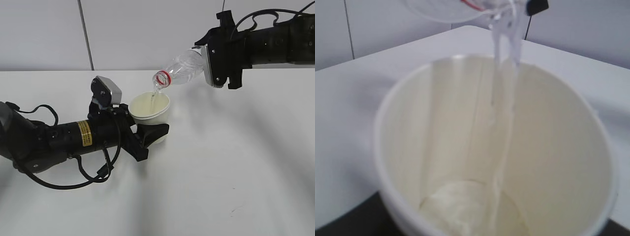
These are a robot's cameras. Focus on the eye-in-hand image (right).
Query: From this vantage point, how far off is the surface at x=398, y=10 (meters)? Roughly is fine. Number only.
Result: 0.49
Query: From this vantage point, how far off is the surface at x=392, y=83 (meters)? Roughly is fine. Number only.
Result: 0.37
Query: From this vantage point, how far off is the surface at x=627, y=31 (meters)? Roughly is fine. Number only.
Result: 0.56
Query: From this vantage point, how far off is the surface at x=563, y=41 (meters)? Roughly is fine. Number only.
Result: 0.63
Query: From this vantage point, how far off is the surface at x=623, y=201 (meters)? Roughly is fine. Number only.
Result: 0.23
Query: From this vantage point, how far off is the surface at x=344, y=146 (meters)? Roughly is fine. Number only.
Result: 0.24
